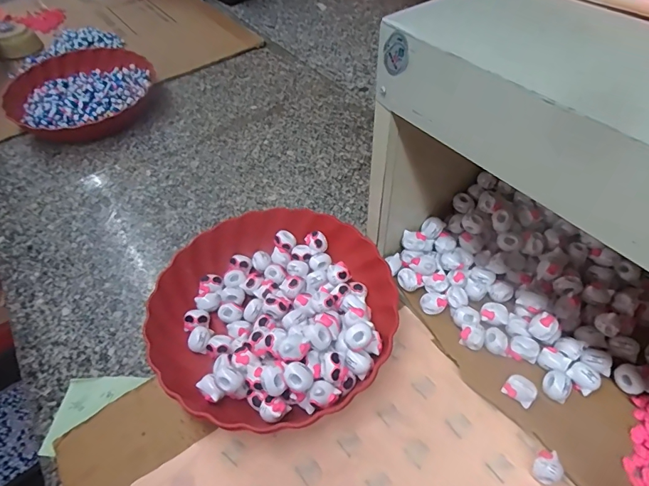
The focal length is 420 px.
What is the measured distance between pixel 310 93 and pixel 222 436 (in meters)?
0.582

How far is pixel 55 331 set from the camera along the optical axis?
0.456m

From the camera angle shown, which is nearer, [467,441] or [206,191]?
[467,441]

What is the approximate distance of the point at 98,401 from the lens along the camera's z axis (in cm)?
40.4

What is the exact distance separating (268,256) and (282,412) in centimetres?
18.3

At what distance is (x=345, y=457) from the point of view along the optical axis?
1.185 ft

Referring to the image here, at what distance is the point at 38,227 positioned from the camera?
55.6 cm

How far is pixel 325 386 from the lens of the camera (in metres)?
0.353

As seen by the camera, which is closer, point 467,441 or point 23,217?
point 467,441

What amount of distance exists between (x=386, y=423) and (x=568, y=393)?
0.162m

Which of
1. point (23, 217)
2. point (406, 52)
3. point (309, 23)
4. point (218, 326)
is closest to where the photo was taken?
point (406, 52)

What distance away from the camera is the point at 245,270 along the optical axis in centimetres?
47.3

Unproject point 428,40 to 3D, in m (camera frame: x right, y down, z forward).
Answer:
(0.065, -0.127, 0.260)

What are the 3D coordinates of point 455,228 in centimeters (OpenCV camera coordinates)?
(14.6, -1.6, 46.4)

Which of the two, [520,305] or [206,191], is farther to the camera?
[206,191]

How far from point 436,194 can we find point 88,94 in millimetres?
594

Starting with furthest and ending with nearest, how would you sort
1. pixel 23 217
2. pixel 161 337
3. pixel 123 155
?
1. pixel 123 155
2. pixel 23 217
3. pixel 161 337

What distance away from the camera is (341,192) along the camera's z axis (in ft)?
1.915

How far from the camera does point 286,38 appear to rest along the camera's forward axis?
883 millimetres

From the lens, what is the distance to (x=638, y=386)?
36.4 cm

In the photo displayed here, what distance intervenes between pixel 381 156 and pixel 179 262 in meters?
0.245

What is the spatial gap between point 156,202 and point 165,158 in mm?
99

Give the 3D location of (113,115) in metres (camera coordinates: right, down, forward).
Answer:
(-0.336, -0.203, 0.662)
